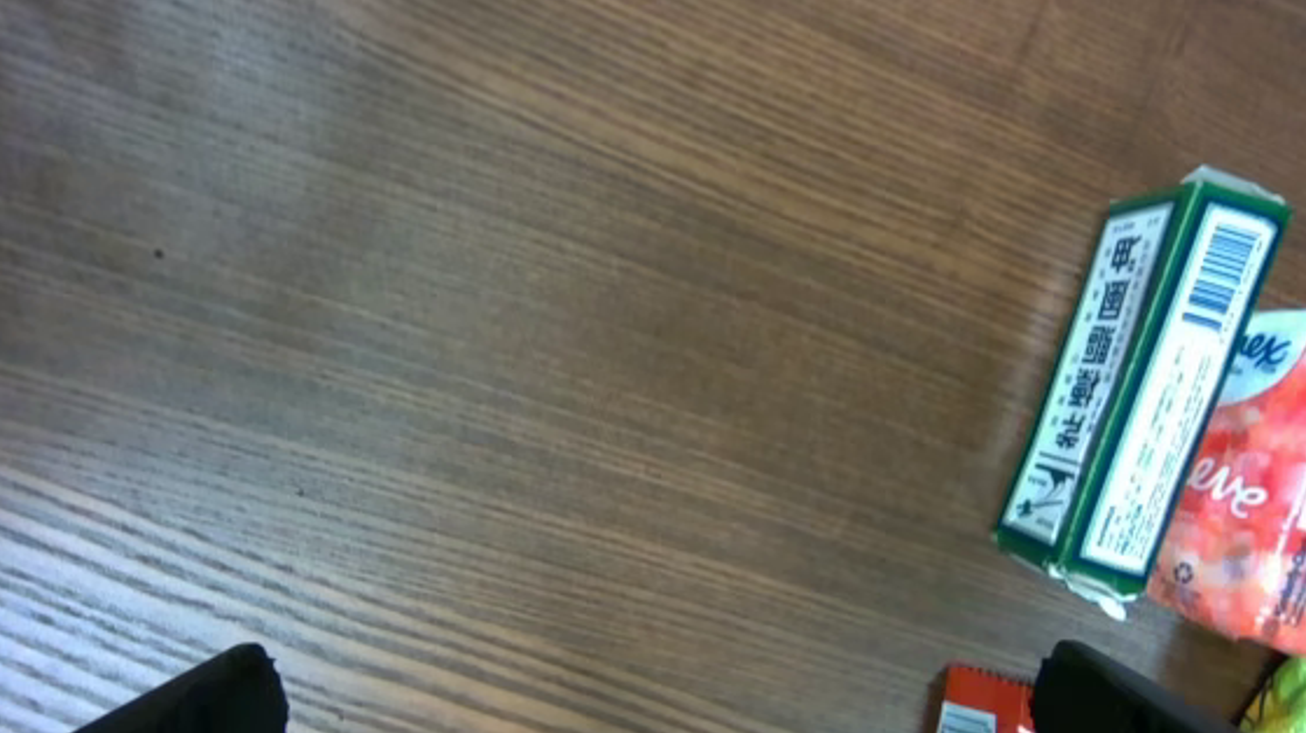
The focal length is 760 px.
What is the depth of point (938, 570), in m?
0.205
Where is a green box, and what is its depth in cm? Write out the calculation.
Location: (1188, 239)
Endpoints: (1056, 577), (1215, 171)
Size in the image = √((1215 - 1056)² + (577 - 171)²) = 436 px
Physical size ≈ 9.7 cm
Distance = focal length · physical size / size in the image = 760 · 9.7 / 436 = 16.9 cm
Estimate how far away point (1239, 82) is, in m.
0.199
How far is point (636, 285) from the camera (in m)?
0.190
